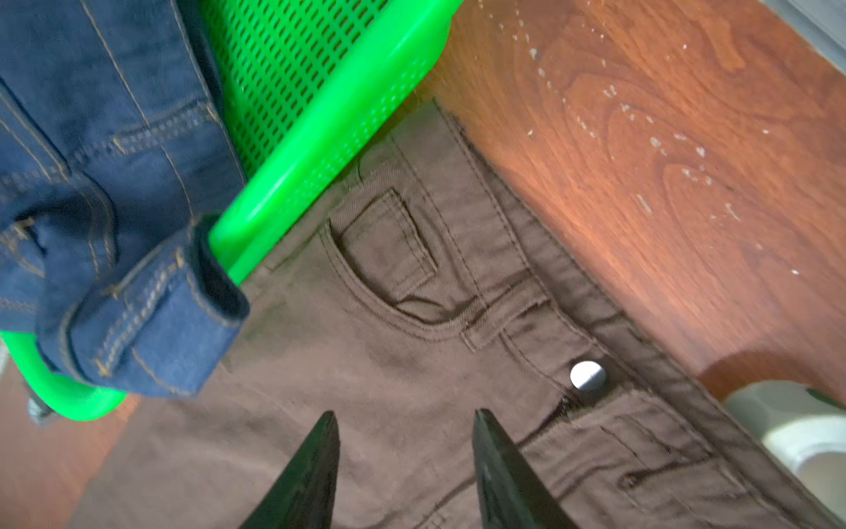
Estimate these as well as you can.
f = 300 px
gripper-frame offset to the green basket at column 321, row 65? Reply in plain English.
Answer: 5.9 centimetres to the left, 10.8 centimetres up and 15.3 centimetres forward from the fingertips.
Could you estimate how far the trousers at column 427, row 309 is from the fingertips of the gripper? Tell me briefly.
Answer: 10.3 centimetres from the fingertips.
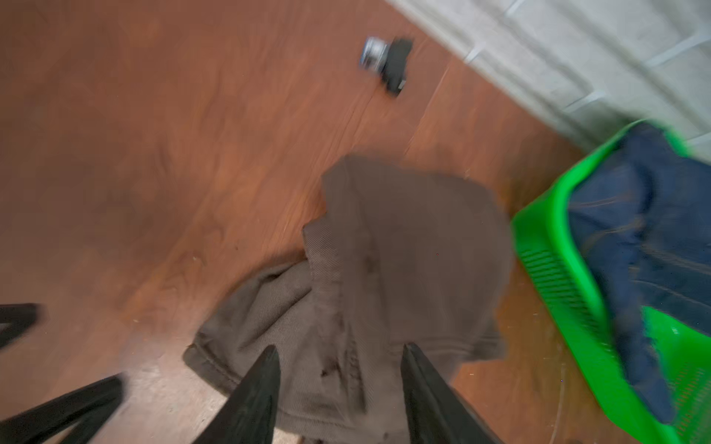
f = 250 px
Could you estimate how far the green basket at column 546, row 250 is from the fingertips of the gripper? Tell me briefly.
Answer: 31.4 centimetres from the fingertips.
